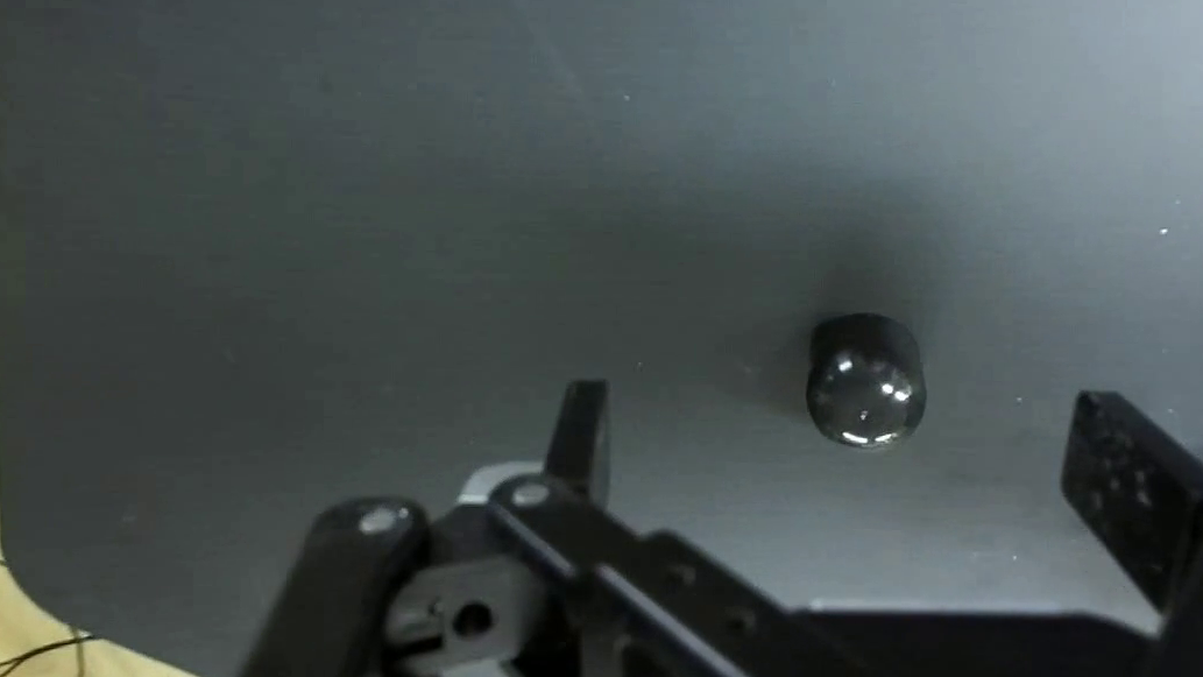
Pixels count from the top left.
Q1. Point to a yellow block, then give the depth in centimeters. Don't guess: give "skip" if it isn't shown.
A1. skip

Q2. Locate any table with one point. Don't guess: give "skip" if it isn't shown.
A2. column 340, row 163

